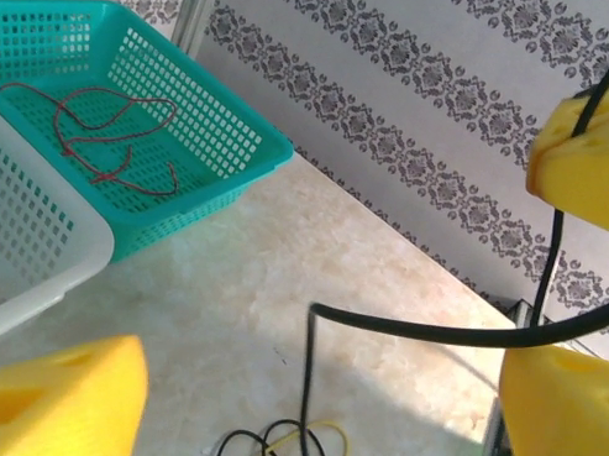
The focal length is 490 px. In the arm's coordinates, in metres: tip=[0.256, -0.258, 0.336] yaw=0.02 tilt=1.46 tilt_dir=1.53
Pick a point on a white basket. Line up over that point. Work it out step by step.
White basket: pixel (19, 237)
Spot straight below the gripper: below the picture
Gap right in the picture ~ -0.149 m
Gap up in the picture ~ 0.247 m
Picture right, in the arm's axes = (cos(yaw), sin(yaw)) = (cos(0.02), sin(0.02)) = (1.000, 0.020)
Picture up, in the arm's axes = (-sin(yaw), cos(yaw)) = (-0.020, 1.000)
Move = gap right * picture right + gap up * picture up = -0.149 * (1.000, 0.020) + 0.247 * (-0.020, 1.000) = (-0.154, 0.244) m
Target = tip + move = (0.256, -0.258) + (-0.154, 0.244) = (0.102, -0.014) m
Distance to move = sqrt((-0.154)**2 + 0.244**2) = 0.289 m
Already lined up (within 0.02 m)? 0.289 >= 0.02, so no
